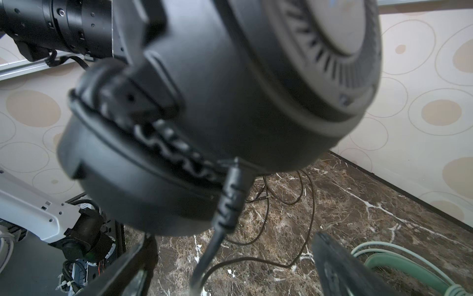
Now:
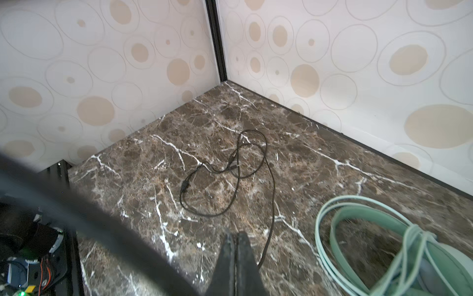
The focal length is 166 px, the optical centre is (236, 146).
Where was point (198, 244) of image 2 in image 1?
[229, 270]
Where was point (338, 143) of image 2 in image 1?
[369, 184]
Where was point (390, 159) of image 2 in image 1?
[428, 207]
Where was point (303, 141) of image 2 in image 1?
[332, 179]
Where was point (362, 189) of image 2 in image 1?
[396, 236]
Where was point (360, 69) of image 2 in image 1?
[391, 116]
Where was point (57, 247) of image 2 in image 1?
[111, 254]
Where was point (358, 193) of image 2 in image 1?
[392, 240]
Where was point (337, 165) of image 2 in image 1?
[368, 207]
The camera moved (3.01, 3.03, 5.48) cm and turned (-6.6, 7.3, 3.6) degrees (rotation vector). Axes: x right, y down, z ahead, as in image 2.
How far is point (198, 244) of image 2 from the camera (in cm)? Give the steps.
Match in image 1: (229, 270)
Lens distortion: small, but non-square pixels can throw off triangulation
Depth ≈ 36.1 cm
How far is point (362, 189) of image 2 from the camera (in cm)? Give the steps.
Match in image 1: (396, 236)
Lens distortion: small, but non-square pixels can throw off triangulation
Depth ≈ 39.8 cm
